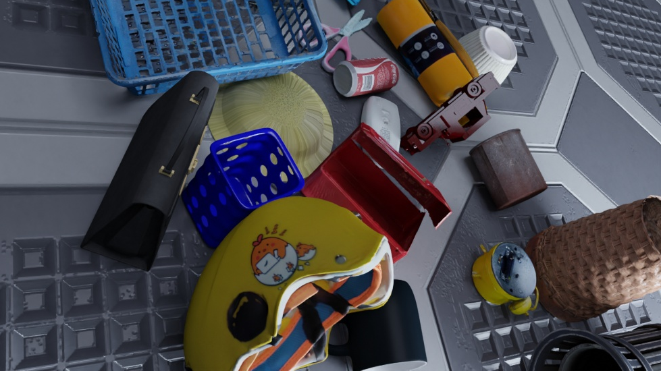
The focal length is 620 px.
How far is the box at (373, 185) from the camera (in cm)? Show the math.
Edge pixels: (344, 140), (437, 226)
Actual size across the view ≈ 16.5 cm
Size in pixels = √((437 − 344)² + (226 − 140)²) = 127 px
Depth = focal length × actual size ÷ size in pixels = 620 × 16.5 ÷ 127 = 80.6 cm
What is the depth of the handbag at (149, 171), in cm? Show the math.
Edge pixels: (196, 71), (115, 260)
Actual size across the view ≈ 20.8 cm
Size in pixels = √((196 − 115)² + (260 − 71)²) = 206 px
Depth = focal length × actual size ÷ size in pixels = 620 × 20.8 ÷ 206 = 62.6 cm
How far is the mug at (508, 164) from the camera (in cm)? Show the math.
Edge pixels: (491, 136), (523, 201)
Actual size across the view ≈ 11.7 cm
Size in pixels = √((523 − 491)² + (201 − 136)²) = 72 px
Depth = focal length × actual size ÷ size in pixels = 620 × 11.7 ÷ 72 = 100.8 cm
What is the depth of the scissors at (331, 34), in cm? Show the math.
Edge pixels: (363, 10), (328, 72)
Actual size across the view ≈ 11.4 cm
Size in pixels = √((363 − 328)² + (72 − 10)²) = 71 px
Depth = focal length × actual size ÷ size in pixels = 620 × 11.4 ÷ 71 = 99.5 cm
